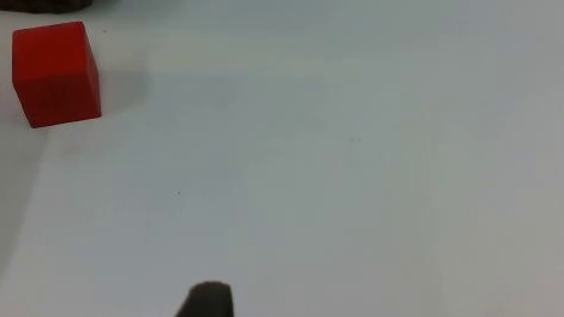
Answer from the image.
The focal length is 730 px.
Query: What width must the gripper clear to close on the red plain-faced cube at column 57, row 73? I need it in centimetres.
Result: 5.6
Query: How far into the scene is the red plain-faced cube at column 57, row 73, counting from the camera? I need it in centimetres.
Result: 46.9
